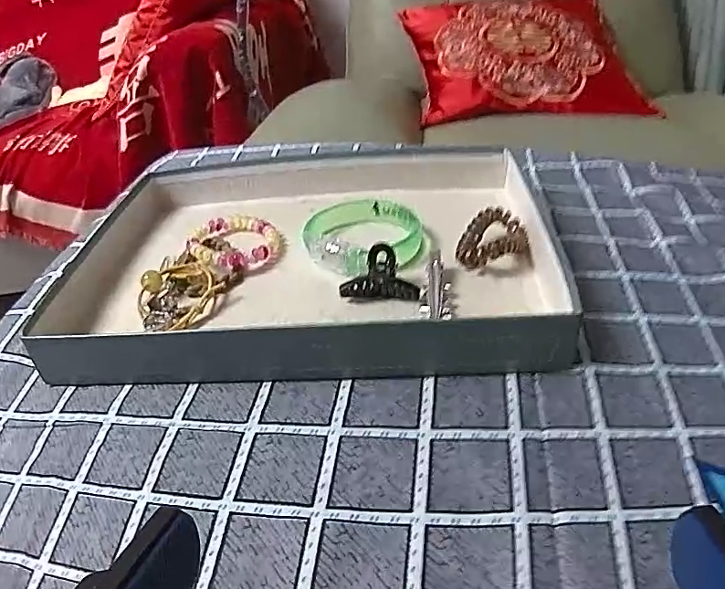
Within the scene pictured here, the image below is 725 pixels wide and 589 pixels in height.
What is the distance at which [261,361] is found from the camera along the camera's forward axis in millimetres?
262

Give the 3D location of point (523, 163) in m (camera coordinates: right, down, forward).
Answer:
(0.137, -0.116, 0.465)

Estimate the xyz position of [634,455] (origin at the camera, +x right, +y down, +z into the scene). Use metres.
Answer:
(0.115, 0.067, 0.212)

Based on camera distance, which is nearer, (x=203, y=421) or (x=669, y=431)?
(x=669, y=431)

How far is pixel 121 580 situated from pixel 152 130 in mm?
936

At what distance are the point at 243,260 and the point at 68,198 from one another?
0.82 m

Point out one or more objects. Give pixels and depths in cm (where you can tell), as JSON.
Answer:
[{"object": "brown coil tie", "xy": [493, 238]}, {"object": "green bangle", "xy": [358, 232]}, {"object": "grey tray", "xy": [303, 351], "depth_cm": 25.6}, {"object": "silver hair clip", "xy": [438, 293], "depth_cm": 30.0}]

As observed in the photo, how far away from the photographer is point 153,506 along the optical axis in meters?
0.21

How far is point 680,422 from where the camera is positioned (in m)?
0.22

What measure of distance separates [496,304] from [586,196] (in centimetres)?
17.0

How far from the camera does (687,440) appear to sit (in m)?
0.21

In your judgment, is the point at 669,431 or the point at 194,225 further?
the point at 194,225

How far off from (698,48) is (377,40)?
0.76m

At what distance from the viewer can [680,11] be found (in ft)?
3.65

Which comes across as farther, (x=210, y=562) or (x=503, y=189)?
(x=503, y=189)

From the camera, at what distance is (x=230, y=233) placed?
1.279 feet

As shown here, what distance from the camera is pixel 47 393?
281 millimetres

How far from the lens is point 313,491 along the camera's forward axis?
215mm
